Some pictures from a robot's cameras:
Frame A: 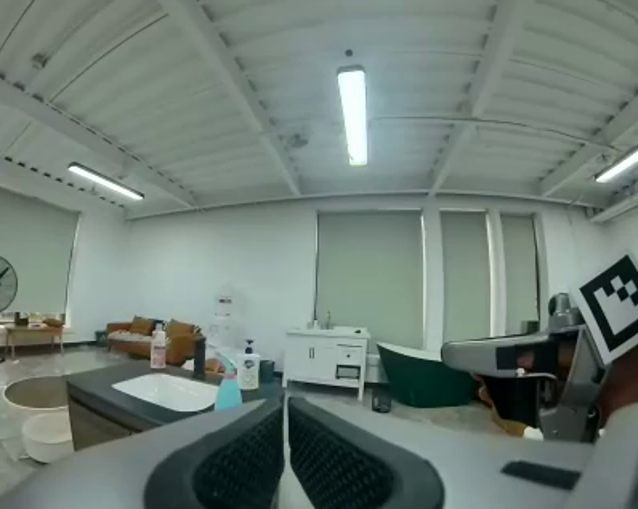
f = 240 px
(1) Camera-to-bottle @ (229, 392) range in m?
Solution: 0.58 meters
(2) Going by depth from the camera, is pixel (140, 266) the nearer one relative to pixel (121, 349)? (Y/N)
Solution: N
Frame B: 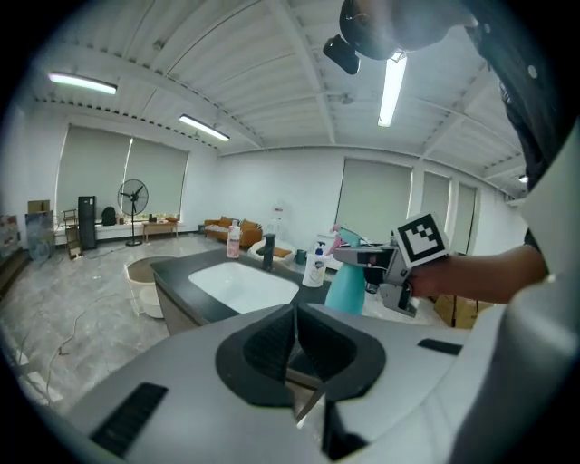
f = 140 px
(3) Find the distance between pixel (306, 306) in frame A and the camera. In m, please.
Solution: 3.38 meters
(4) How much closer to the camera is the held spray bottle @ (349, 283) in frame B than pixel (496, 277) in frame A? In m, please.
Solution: 2.92 meters
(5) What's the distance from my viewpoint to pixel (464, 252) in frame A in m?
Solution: 3.34 meters
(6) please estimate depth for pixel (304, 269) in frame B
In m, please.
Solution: 2.73 meters
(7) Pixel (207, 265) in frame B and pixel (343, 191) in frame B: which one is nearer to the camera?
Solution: Pixel (207, 265) in frame B
